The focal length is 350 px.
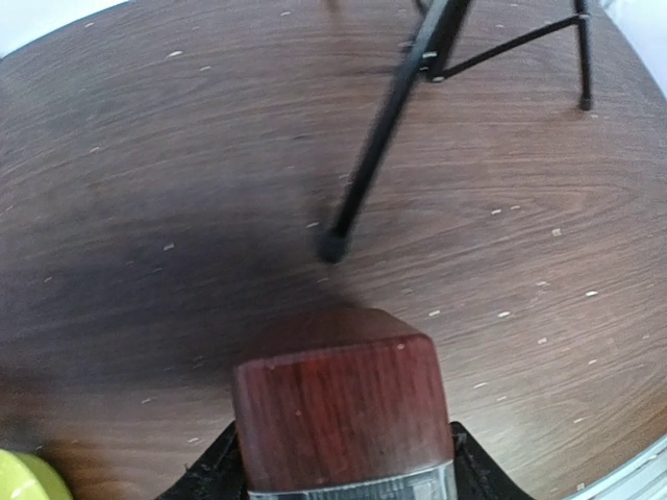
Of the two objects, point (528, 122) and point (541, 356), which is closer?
point (541, 356)

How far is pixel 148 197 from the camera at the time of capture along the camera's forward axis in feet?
0.90

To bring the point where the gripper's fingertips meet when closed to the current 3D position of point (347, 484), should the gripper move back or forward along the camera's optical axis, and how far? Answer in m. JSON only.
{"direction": "back", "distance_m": 0.034}

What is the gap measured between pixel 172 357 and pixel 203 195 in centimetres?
13.6

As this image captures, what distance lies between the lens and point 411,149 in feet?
0.99

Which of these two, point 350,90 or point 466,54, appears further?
point 466,54

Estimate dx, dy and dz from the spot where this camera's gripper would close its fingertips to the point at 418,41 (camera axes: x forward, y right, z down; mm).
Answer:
(70, 40, -173)

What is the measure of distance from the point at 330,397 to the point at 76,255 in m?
0.31

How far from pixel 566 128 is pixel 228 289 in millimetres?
390

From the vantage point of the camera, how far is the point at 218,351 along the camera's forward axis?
24.7 centimetres

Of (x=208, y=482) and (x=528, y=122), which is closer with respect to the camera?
(x=208, y=482)

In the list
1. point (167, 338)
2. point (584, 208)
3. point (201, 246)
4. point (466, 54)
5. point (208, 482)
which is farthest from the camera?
point (466, 54)

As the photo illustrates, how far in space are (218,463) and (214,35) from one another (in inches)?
16.64

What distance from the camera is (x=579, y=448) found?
0.778 ft

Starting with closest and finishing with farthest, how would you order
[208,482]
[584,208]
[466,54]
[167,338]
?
1. [208,482]
2. [167,338]
3. [584,208]
4. [466,54]

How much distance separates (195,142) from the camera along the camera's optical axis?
29.2 cm

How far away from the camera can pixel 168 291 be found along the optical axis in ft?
0.84

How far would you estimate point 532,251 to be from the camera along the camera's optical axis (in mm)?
283

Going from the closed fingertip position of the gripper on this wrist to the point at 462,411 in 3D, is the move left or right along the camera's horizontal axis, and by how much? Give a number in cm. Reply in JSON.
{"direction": "right", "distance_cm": 9.1}

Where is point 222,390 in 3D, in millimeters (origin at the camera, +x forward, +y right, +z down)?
(239, -89, 96)

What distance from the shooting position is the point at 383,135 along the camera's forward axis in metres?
0.20

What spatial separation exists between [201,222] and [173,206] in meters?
0.03

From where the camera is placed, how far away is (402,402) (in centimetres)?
6.5

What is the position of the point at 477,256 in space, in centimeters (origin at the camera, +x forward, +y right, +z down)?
(27.8, 11.3, -0.4)

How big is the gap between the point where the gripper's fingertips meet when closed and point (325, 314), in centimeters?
16.7

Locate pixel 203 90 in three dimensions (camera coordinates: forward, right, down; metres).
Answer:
(0.308, -0.141, -0.173)

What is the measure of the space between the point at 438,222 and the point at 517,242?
0.08 m
